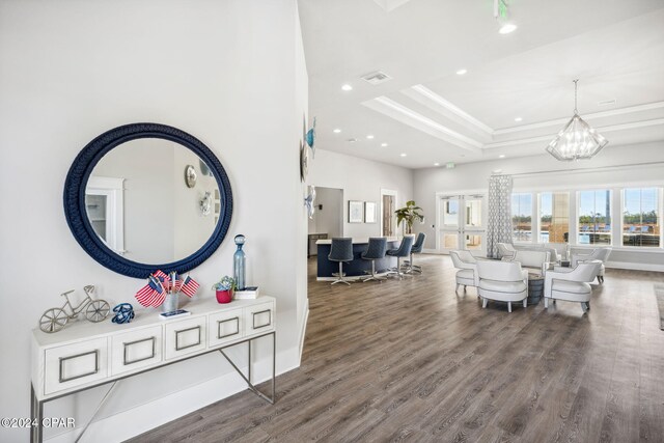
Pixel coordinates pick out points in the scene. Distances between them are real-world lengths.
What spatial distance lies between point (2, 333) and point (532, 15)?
4.52m

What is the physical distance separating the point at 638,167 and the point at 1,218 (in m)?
11.8

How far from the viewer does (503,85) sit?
538 cm

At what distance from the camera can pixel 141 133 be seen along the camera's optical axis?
2.04 m

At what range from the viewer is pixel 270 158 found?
2721 millimetres

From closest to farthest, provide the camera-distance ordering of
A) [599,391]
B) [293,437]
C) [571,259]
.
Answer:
[293,437] < [599,391] < [571,259]

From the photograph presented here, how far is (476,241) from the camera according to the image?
11.3m

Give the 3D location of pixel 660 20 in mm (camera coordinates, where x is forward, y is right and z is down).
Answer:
(3518, 3637, -2229)

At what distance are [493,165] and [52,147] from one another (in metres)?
11.4

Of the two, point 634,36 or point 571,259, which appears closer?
point 634,36

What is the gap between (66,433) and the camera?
1803 millimetres

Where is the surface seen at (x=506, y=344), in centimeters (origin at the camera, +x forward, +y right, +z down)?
(345, 190, 134)

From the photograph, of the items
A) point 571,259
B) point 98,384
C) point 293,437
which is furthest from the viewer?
point 571,259

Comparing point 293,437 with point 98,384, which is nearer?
point 98,384

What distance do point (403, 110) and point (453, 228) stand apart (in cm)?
664

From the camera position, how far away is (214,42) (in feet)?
7.89

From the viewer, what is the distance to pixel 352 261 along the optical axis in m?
6.99

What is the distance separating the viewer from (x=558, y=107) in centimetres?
643

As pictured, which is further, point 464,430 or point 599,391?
point 599,391

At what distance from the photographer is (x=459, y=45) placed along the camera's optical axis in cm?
347

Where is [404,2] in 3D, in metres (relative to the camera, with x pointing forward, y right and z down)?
(2.82, 0.64, -1.94)

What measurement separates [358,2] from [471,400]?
3.41m

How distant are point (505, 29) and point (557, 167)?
7950mm
